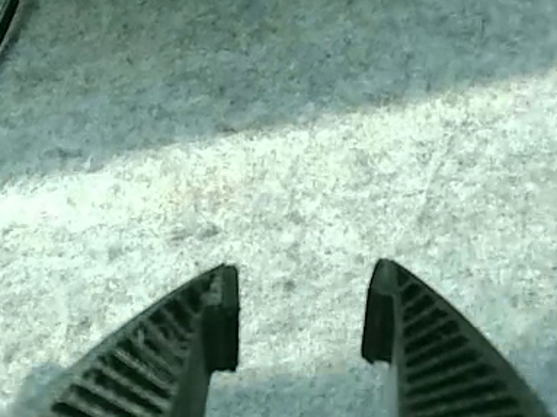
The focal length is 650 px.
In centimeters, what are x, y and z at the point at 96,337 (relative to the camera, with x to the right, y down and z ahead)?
(-4.9, 3.5, 18.1)

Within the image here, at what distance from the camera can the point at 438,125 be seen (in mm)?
192

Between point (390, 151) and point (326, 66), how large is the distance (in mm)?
40

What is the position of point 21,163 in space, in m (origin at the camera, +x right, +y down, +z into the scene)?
(-0.084, -0.015, 0.217)

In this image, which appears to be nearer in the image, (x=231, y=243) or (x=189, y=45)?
(x=231, y=243)

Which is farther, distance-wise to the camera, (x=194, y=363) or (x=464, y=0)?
(x=464, y=0)

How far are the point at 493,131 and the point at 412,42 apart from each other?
0.139 feet

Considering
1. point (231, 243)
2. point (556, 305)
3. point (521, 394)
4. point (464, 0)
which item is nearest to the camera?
point (521, 394)

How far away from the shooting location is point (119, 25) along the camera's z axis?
0.24 metres

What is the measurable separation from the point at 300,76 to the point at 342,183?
0.142 feet

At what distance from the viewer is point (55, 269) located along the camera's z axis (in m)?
0.19

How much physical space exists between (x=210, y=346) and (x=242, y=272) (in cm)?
6.4

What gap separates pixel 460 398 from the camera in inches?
3.75

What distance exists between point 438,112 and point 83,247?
11.3 cm

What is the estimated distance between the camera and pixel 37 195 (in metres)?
0.21

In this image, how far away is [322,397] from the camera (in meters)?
0.16

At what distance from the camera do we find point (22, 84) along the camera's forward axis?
0.23m

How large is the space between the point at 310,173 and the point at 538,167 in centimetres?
6.4

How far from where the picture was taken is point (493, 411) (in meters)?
0.09

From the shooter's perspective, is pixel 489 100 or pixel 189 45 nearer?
pixel 489 100

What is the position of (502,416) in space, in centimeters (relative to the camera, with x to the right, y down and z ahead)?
(3.1, 2.8, 9.2)

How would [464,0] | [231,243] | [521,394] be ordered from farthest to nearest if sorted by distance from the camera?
[464,0], [231,243], [521,394]

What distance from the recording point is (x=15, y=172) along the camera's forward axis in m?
0.21
